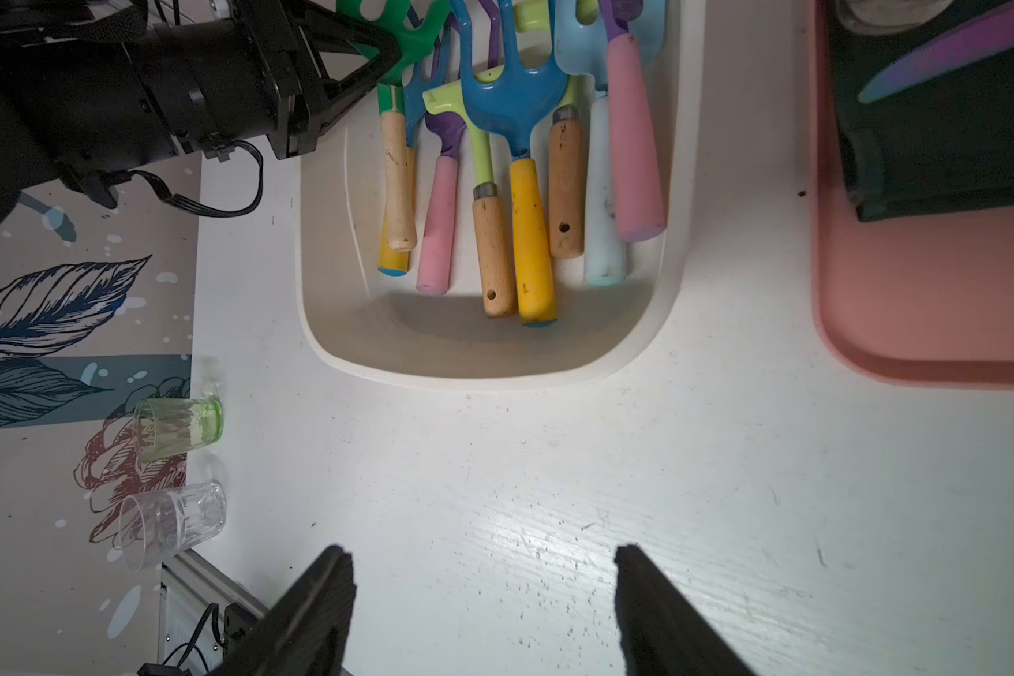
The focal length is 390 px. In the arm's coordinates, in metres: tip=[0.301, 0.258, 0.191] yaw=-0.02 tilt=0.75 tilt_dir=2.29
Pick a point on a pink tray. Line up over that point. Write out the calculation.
Pink tray: pixel (911, 360)
Where the gripper would land: (631, 445)
Gap right in the picture ~ 0.126 m
Gap up in the picture ~ 0.050 m
Picture right, in the arm's axes = (cos(yaw), sin(yaw)) = (cos(-0.02), sin(-0.02)) = (1.000, -0.020)
Picture up, in the arm's axes = (-sin(yaw), cos(yaw)) = (0.020, 1.000)
Move = gap right * picture right + gap up * picture up = 0.126 * (1.000, -0.020) + 0.050 * (0.020, 1.000) = (0.127, 0.047) m
New position = tip + move = (0.301, 0.258) + (0.127, 0.047) = (0.428, 0.305) m
Length of the move = sqrt(0.127**2 + 0.047**2) = 0.135 m
Lined up already (within 0.02 m)? 0.135 >= 0.02, so no
